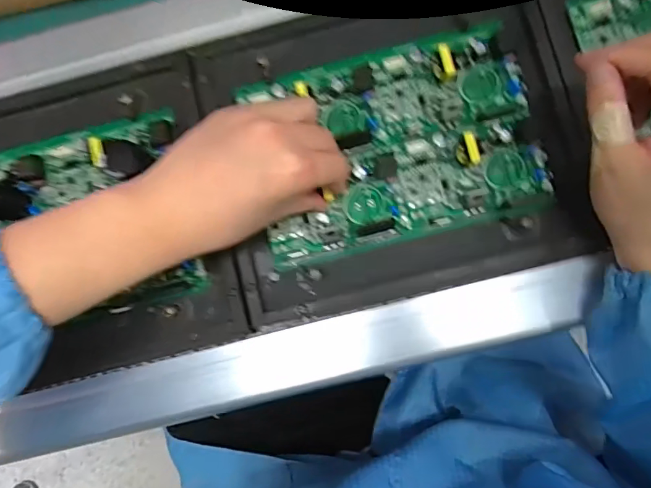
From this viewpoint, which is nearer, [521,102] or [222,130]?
[222,130]

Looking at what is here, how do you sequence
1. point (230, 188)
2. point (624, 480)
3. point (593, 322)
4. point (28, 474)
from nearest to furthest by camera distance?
point (230, 188) → point (593, 322) → point (624, 480) → point (28, 474)

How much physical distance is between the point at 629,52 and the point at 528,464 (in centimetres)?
30.0

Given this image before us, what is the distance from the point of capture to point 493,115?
1.133 ft

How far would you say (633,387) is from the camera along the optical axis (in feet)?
0.94

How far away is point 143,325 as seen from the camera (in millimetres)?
355

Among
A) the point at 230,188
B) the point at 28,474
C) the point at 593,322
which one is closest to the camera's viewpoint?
the point at 230,188

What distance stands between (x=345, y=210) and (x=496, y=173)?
0.12 m

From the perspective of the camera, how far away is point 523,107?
0.34 metres

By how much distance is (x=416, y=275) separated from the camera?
0.34m

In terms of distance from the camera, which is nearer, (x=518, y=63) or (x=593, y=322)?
(x=593, y=322)

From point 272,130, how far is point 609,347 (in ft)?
0.86

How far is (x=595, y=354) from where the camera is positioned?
1.026 ft

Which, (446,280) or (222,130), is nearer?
(222,130)

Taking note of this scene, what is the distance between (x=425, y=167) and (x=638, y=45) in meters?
0.15

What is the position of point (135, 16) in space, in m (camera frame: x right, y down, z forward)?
(-0.157, -0.188, 0.369)

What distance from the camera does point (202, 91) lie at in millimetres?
357

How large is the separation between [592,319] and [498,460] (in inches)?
5.56

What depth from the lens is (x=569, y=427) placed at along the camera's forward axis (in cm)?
41.4

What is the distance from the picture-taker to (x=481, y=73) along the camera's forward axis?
350 millimetres

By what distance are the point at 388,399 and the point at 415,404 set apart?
0.03 m

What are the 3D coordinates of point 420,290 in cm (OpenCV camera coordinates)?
(7.2, 3.5, 34.0)

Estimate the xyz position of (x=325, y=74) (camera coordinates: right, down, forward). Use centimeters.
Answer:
(0.0, -13.6, 36.0)
